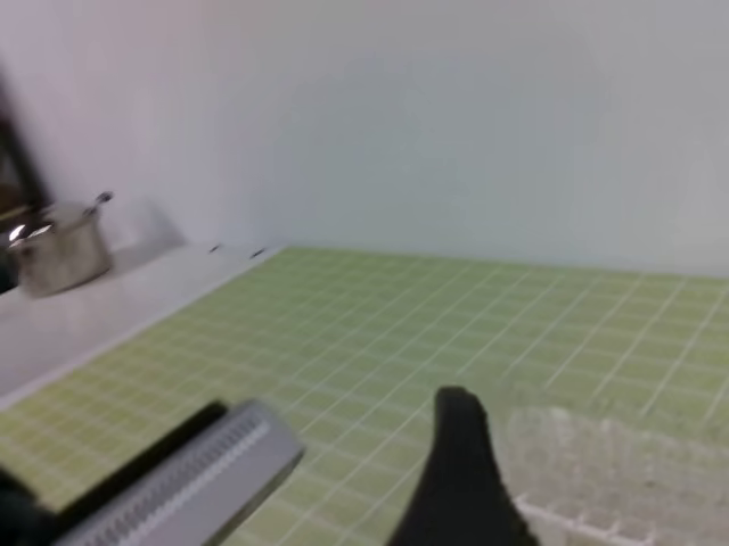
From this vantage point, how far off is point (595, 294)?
Approx. 830 mm.
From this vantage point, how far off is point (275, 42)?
Approx. 1077 mm.
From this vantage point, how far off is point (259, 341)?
Approx. 930 mm.
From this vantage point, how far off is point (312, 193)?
Approx. 1188 mm.
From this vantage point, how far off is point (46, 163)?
Approx. 1790 mm.
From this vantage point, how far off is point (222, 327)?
Approx. 1008 mm.
